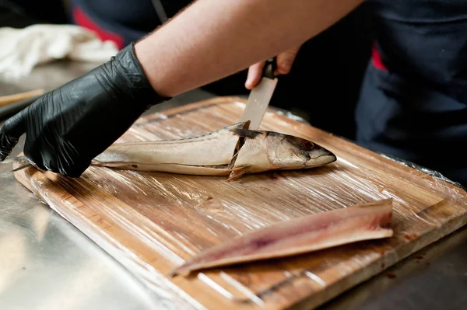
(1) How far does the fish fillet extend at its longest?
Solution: I'd say 25.8 cm.
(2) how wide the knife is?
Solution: Best guess: 3.1 cm.
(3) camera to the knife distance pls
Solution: 106.8 cm from the camera.
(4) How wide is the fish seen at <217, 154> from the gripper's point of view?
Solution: Approximately 5.9 cm.
